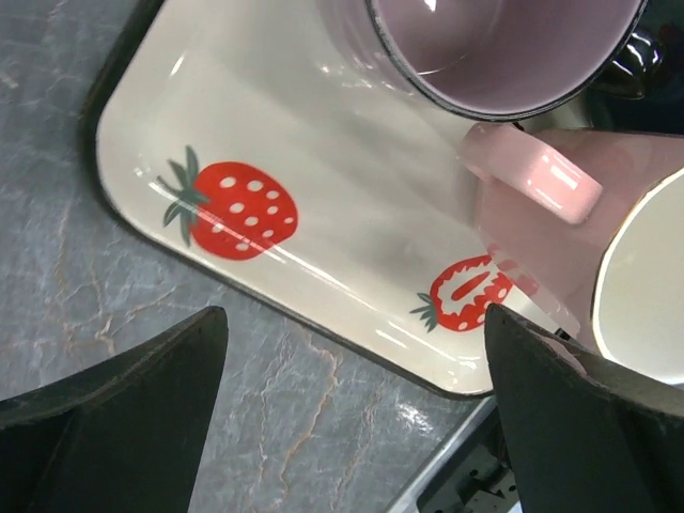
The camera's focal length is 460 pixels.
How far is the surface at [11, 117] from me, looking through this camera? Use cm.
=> Depth: 19.2cm.
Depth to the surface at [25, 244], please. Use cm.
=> 21.2cm from the camera.
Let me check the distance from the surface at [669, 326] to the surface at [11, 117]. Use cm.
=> About 27.1cm.
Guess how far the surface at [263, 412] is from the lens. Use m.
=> 0.272m or so.
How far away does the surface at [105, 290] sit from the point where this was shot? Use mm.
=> 227mm.
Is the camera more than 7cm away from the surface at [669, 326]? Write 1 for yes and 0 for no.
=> 1
